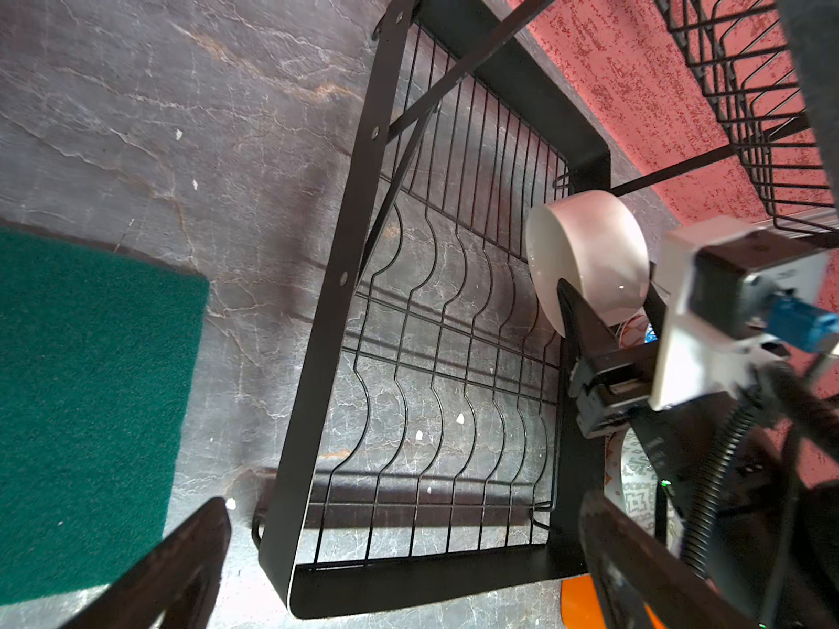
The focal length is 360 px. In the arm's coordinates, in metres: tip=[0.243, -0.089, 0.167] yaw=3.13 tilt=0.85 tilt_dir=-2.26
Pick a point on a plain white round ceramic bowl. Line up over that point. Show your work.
Plain white round ceramic bowl: at (586, 245)
Where the gripper would land: (254, 435)
Offset right in the picture ≈ 0.181 m
Offset up in the picture ≈ 0.115 m
Picture right, in the arm's axes = (cos(yaw), sin(yaw)) = (cos(3.13), sin(3.13)) = (-1.000, 0.012)
Picture up, in the arm's axes = (-sin(yaw), cos(yaw)) = (-0.012, -1.000)
Move = offset right × picture right + offset up × picture up = 0.181 × (-1.000, 0.012) + 0.115 × (-0.012, -1.000) = (-0.182, -0.113) m
Target = tip + move = (0.243, -0.089) + (-0.182, -0.113) = (0.061, -0.202) m
Distance to move = √((-0.182)² + (-0.113)²) = 0.214 m
Lined up before the move (within 0.02 m)? 0.214 ≥ 0.02, so no
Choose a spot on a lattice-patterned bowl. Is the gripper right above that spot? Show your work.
Lattice-patterned bowl: at (636, 490)
Where the gripper would land: (254, 435)
Offset right in the picture ≈ 0.294 m
Offset up in the picture ≈ -0.061 m
Picture right, in the arm's axes = (cos(yaw), sin(yaw)) = (cos(3.13), sin(3.13)) = (-1.000, 0.012)
Picture up, in the arm's axes = (-sin(yaw), cos(yaw)) = (-0.012, -1.000)
Move = offset right × picture right + offset up × picture up = 0.294 × (-1.000, 0.012) + (-0.061) × (-0.012, -1.000) = (-0.293, 0.065) m
Target = tip + move = (0.243, -0.089) + (-0.293, 0.065) = (-0.050, -0.024) m
Distance to move = √((-0.293)² + 0.065²) = 0.300 m
Lined up (within 0.02 m)? 0.300 ≥ 0.02, so no
